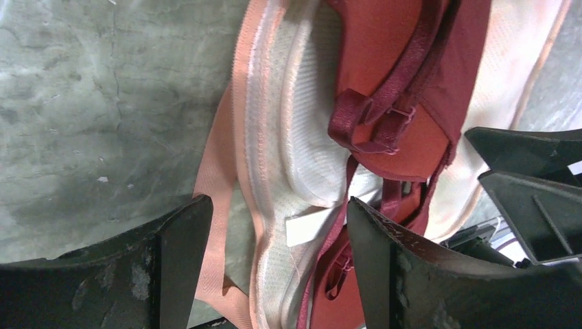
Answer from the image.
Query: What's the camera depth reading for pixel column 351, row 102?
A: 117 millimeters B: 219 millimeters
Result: A
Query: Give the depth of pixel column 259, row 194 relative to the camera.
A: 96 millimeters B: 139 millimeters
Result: B
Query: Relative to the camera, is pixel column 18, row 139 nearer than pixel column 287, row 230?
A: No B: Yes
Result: B
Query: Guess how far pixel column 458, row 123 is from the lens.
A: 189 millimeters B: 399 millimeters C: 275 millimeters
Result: A
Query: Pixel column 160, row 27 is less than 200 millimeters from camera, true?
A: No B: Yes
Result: B
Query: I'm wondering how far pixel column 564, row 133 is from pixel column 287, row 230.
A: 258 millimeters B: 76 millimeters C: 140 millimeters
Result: A
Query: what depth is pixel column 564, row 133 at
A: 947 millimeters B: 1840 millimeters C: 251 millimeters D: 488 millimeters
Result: C
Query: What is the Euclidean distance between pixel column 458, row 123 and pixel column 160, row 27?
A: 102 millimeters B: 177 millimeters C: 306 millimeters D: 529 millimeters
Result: B
